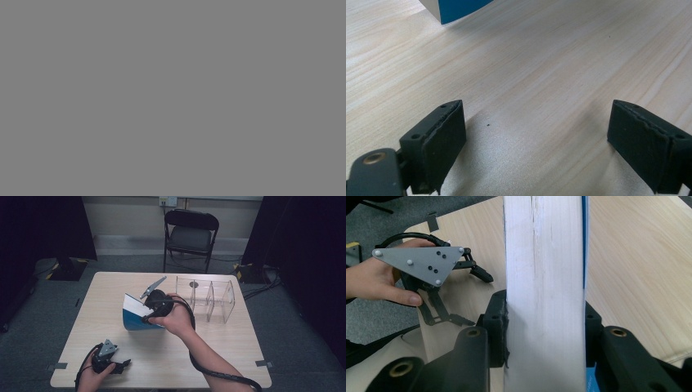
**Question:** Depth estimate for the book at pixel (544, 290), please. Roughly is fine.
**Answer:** Around 3 inches.

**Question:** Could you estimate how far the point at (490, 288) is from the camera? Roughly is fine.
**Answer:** Around 13 inches.

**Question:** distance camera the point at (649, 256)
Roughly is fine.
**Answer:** Around 13 inches.

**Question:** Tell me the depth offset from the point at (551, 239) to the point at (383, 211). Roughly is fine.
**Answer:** Around 48 inches.

